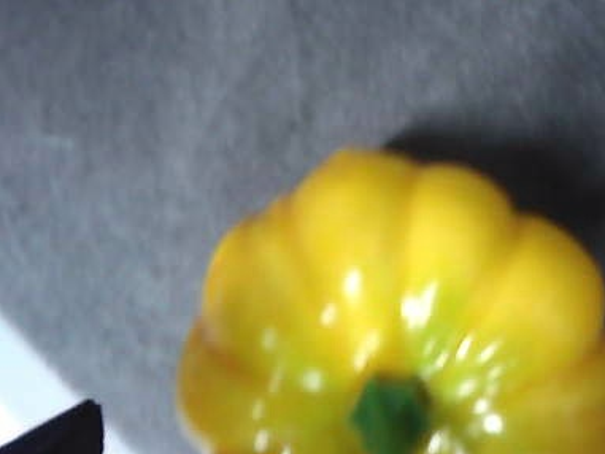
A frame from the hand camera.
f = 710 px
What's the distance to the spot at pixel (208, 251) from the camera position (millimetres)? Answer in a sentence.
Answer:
The distance between the lens and the spot at pixel (208, 251) is 170 mm.
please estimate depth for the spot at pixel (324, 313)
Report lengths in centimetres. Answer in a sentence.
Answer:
From the lens, the spot at pixel (324, 313) is about 11.2 cm away.
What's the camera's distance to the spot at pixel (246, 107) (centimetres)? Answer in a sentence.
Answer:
Along the camera's viewing axis, the spot at pixel (246, 107) is 16.4 cm out.
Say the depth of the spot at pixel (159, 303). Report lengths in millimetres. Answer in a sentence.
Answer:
From where the picture was taken, the spot at pixel (159, 303) is about 175 mm away.
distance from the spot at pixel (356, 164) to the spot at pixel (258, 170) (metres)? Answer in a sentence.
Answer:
Measured in 3D, the distance from the spot at pixel (356, 164) to the spot at pixel (258, 170) is 0.051 m.
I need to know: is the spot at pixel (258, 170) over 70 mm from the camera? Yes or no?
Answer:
Yes
